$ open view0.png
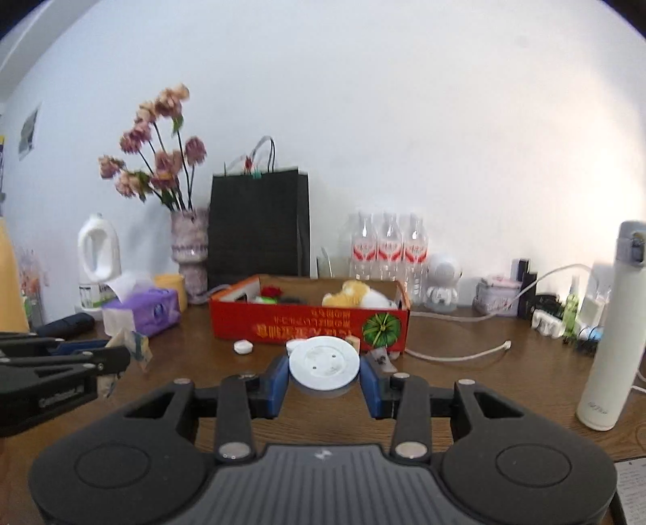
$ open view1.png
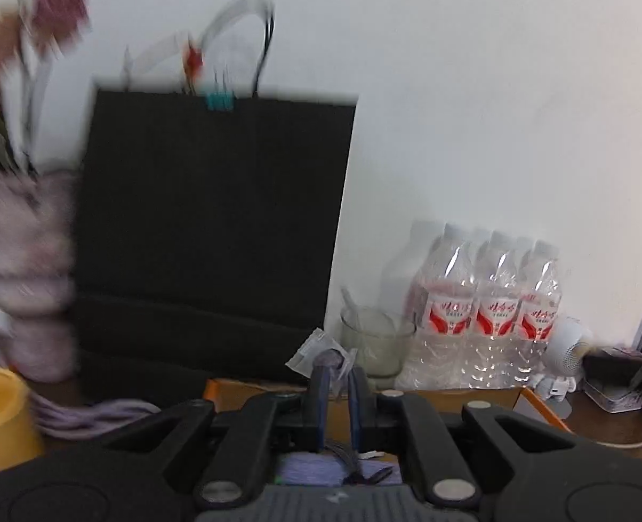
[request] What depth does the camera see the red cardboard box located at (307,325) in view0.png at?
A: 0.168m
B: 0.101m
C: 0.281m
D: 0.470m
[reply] D
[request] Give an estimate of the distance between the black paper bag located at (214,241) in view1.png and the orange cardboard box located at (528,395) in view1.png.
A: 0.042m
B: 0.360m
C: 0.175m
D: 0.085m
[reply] B
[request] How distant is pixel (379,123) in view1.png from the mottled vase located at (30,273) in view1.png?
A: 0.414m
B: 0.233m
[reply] A
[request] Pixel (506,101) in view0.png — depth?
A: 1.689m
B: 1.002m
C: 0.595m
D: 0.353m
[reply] C
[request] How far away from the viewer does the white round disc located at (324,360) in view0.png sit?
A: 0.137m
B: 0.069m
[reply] A
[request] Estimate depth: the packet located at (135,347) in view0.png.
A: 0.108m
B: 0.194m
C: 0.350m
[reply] B
